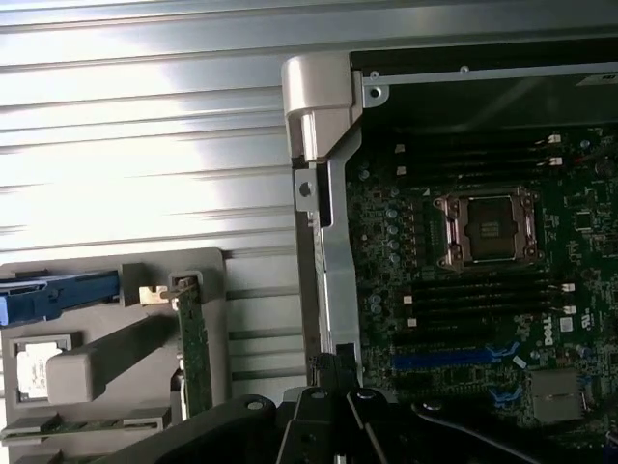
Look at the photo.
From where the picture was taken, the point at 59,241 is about 37.2 centimetres away.
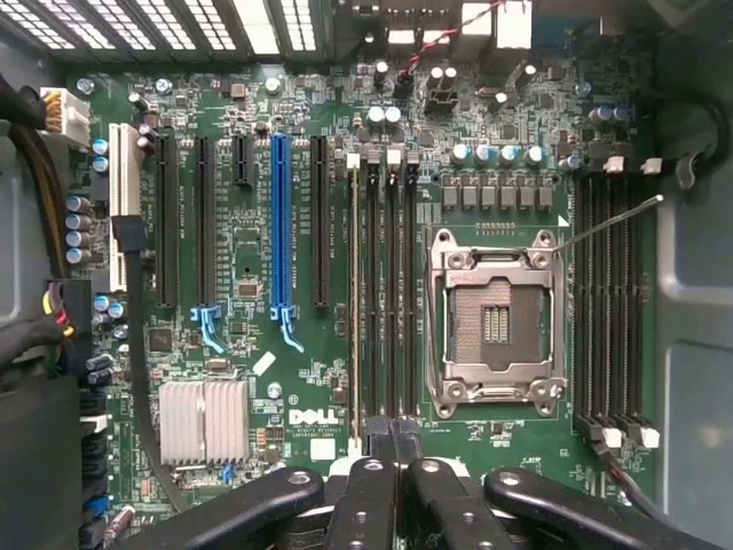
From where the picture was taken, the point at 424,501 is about 9.3 centimetres away.
